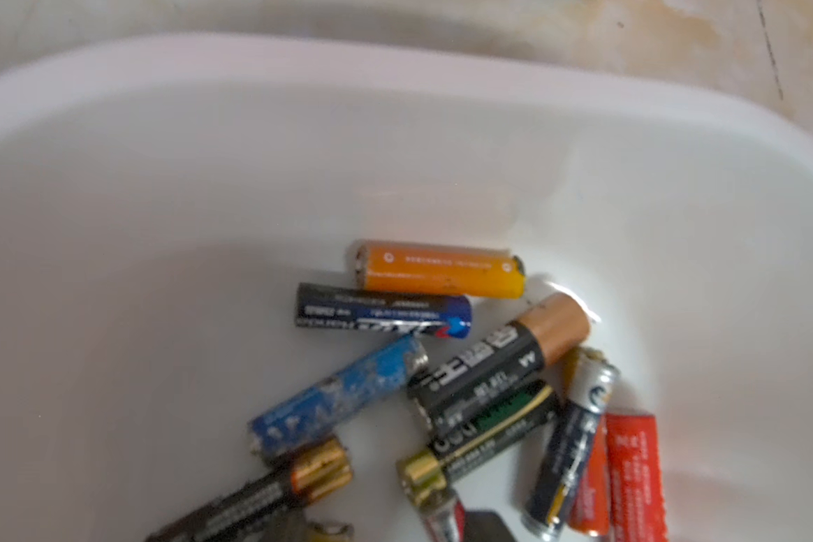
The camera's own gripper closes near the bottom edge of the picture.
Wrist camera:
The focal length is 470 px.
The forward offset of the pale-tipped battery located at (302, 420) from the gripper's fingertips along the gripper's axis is 0.019 m.
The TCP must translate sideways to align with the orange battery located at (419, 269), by 0.009 m to the right.
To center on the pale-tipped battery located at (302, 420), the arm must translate left.
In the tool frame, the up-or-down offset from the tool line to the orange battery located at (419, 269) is 0.035 m up.
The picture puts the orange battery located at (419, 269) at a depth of 0.117 m.
